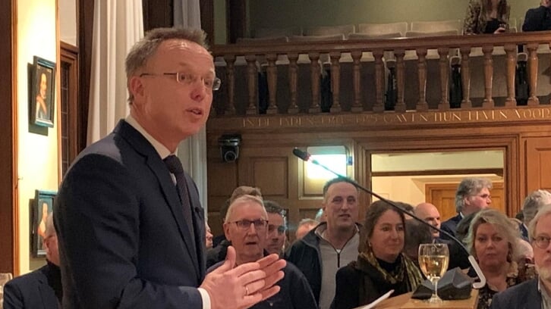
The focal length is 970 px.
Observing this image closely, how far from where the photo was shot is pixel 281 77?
355 inches

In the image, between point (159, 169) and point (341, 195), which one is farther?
point (341, 195)

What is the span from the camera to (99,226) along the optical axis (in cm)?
182

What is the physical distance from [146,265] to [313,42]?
6.89 meters

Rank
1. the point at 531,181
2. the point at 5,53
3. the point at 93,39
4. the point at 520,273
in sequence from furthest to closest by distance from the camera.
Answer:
the point at 531,181
the point at 93,39
the point at 5,53
the point at 520,273

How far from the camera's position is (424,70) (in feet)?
27.7

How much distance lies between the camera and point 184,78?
197cm

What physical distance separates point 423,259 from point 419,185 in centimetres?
841

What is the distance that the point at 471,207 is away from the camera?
6.08 m

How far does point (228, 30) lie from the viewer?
11415 mm

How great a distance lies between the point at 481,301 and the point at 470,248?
524 mm

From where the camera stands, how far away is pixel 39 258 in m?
5.97

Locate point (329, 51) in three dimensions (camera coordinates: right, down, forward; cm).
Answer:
(48, -92, 862)

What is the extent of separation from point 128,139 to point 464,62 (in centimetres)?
672

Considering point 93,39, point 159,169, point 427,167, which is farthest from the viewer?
point 427,167

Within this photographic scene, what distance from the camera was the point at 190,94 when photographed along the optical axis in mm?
1967

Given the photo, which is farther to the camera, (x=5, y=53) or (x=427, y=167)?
(x=427, y=167)

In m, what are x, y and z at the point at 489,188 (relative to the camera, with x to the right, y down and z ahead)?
(1.39, 0.22, 6.27)

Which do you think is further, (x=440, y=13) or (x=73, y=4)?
(x=440, y=13)

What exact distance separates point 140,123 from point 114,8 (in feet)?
16.1

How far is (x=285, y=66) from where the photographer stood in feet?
29.4

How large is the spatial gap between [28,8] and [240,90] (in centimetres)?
334

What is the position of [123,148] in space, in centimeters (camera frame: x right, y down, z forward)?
(-30, -1, 194)
